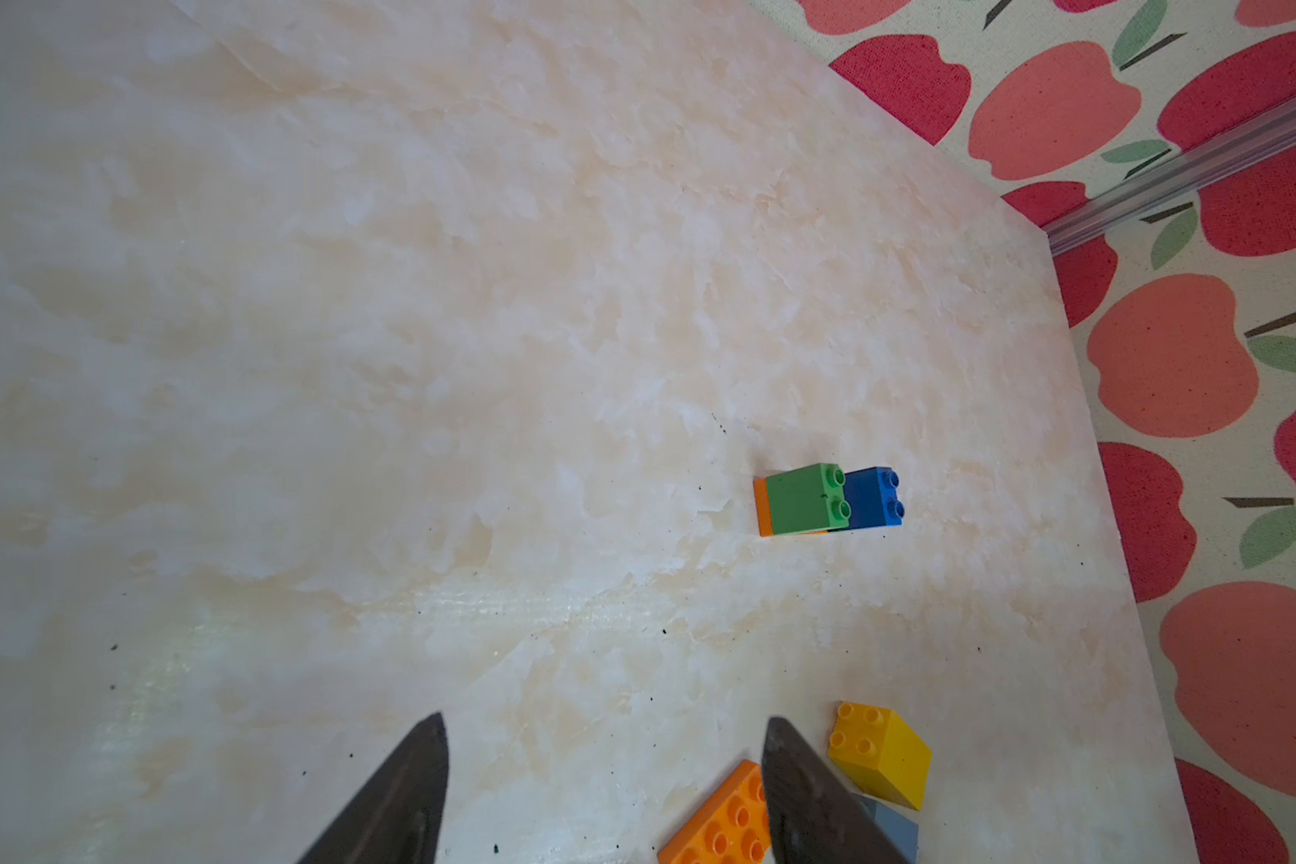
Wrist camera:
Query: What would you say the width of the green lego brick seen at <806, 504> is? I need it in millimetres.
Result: ~39mm
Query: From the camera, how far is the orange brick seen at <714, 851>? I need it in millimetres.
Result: ~225mm
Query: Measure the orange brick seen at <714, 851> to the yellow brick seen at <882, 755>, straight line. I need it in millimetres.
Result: ~106mm
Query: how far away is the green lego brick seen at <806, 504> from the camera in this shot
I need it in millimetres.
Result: ~273mm
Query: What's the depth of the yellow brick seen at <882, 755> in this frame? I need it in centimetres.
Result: ~26.7cm
